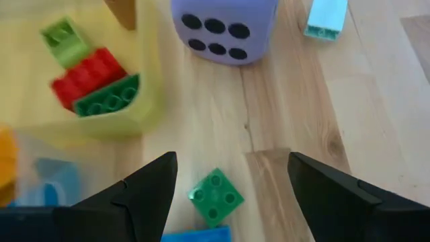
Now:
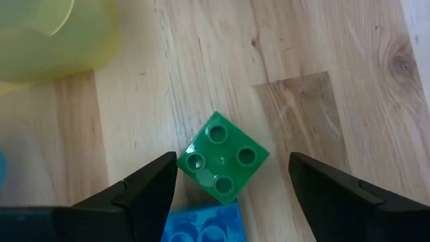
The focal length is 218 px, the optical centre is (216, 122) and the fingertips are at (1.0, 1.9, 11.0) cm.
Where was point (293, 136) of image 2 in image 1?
[267, 187]
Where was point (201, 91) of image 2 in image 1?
[210, 154]
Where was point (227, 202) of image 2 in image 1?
[212, 225]
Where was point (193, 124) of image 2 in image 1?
[204, 174]
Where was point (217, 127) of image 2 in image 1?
[216, 176]
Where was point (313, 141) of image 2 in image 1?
[280, 191]
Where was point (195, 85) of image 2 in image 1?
[207, 149]
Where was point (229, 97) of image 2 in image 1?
[228, 159]
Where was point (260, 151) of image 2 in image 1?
[238, 197]
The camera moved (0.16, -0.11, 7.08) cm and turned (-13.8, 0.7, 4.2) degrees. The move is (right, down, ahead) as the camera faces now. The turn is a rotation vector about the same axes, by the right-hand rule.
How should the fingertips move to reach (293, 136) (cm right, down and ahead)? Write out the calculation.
In image 1: (267, 187)
Lens distortion: small
With the camera's turn undone = (267, 187) rotated by (13.8, -0.7, -4.2) degrees = (265, 129)
Shift in x = 265 - 293 = -28 px
Pixels from centre = 265 - 216 = 49 px
Depth = (focal length * move right - pixels from centre * move ahead) / shift = (218 * 0.16 - 49 * 7.08) / (-28) = (34.88 - 346.92) / (-28) = -312.04 / (-28) = 11.1 cm
Right of the camera = (x - centre x) * depth / focal length = (293 - 216) * 11.1 / 218 = 3.9 cm
Down from the camera = (y - centre y) * depth / focal length = (136 - 122) * 11.1 / 218 = 0.7 cm
From the fingertips = (right, down, depth) - fingertips = (3.9, 0.7, 11.1) - (1.0, 1.9, 11.0) = (2.9, -1.2, 0.1) cm
If I closed now, would that point be between the fingertips? maybe
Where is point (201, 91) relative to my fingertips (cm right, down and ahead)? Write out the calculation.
In image 1: (210, 154)
Lens distortion: small, but there's too little parallax to triangulate reliably
Estimated depth ≈ 12.1 cm
Right of the camera = (x - centre x) * depth / focal length = (201 - 216) * 12.1 / 218 = -0.8 cm
Down from the camera = (y - centre y) * depth / focal length = (91 - 122) * 12.1 / 218 = -1.7 cm
From the fingertips = (right, down, depth) - fingertips = (-0.8, -1.7, 12.1) - (1.0, 1.9, 11.0) = (-1.8, -3.6, 1.1) cm
If I closed now, would that point be between the fingertips? no
